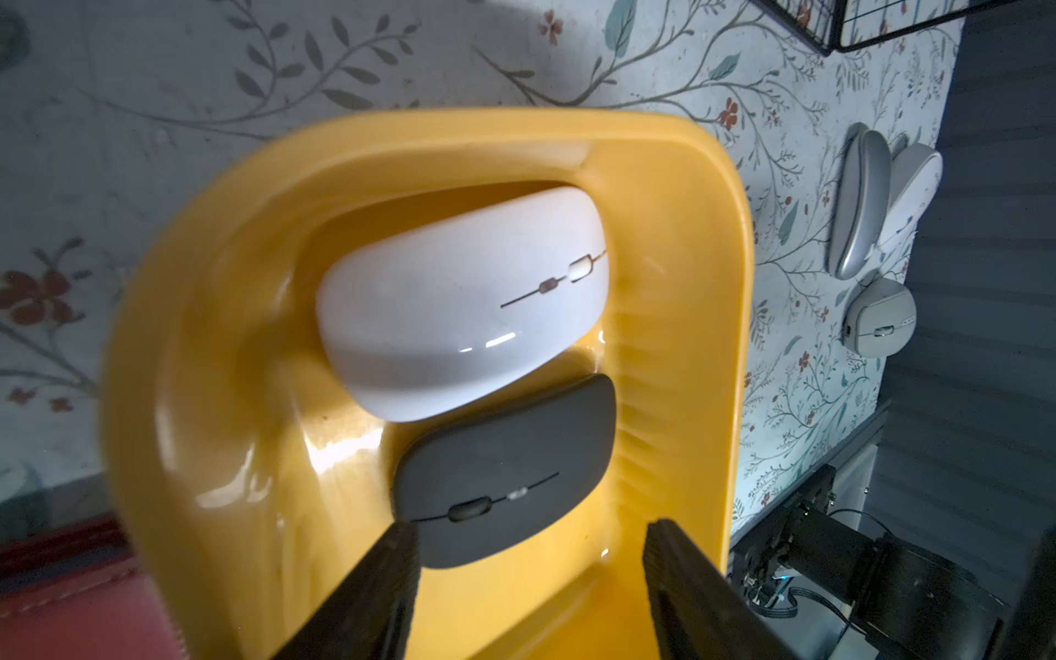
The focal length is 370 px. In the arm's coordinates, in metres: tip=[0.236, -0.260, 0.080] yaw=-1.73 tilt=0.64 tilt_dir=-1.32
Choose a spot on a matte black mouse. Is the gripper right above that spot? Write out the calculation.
Matte black mouse: at (493, 475)
Spot straight below the gripper: (461, 462)
Offset right in the picture ≈ 0.010 m
Offset up in the picture ≈ -0.006 m
Picture right, in the arm's axes = (cos(yaw), sin(yaw)) = (cos(-1.73), sin(-1.73)) = (-0.159, -0.987)
Picture up, in the arm's axes = (-sin(yaw), cos(yaw)) = (0.987, -0.159)
Move = offset right · picture right + offset up · picture up = 0.010 · (-0.159, -0.987) + (-0.006) · (0.987, -0.159) = (-0.008, -0.009) m
Goal = tip + move = (0.236, -0.260) + (-0.008, -0.009) = (0.228, -0.269) m
Length of the move = √((-0.008)² + (-0.009)²) = 0.012 m
Lined up (within 0.02 m)? 0.012 < 0.02, so yes
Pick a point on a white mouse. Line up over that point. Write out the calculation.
White mouse: at (449, 308)
Spot straight below the gripper: (461, 462)
Offset right in the picture ≈ -0.004 m
Offset up in the picture ≈ 0.052 m
Picture right, in the arm's axes = (cos(yaw), sin(yaw)) = (cos(-1.73), sin(-1.73)) = (-0.159, -0.987)
Picture up, in the arm's axes = (-sin(yaw), cos(yaw)) = (0.987, -0.159)
Move = offset right · picture right + offset up · picture up = -0.004 · (-0.159, -0.987) + 0.052 · (0.987, -0.159) = (0.052, -0.004) m
Goal = tip + move = (0.236, -0.260) + (0.052, -0.004) = (0.288, -0.264) m
Length of the move = √(0.052² + (-0.004)²) = 0.052 m
Already lined up (within 0.02 m)? 0.052 ≥ 0.02, so no
